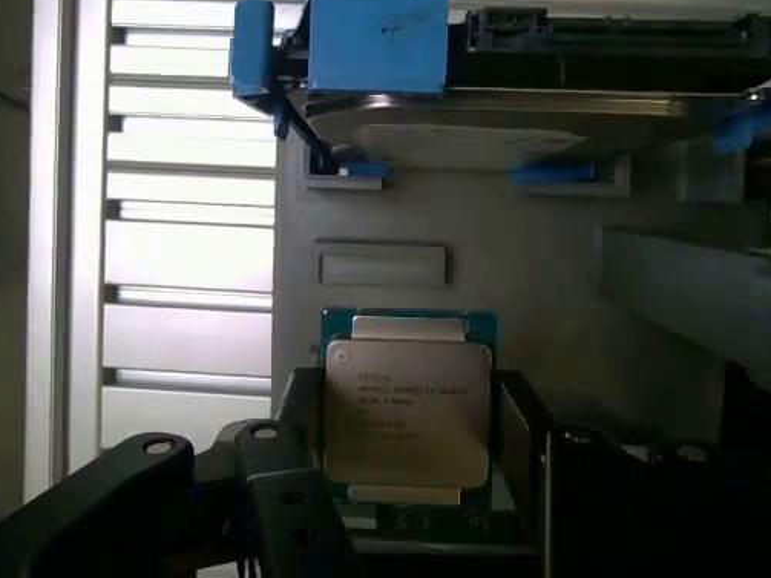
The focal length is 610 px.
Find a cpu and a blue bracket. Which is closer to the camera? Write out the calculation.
Cpu: pixel (406, 402), depth ≈ 14.0 cm
Blue bracket: pixel (380, 42), depth ≈ 11.2 cm
Compare the depths: 11.2 < 14.0
Closer: blue bracket
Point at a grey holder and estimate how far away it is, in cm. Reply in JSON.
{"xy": [511, 258], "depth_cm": 26.5}
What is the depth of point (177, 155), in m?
0.278
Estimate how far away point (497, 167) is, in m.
0.255
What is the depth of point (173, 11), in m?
0.275
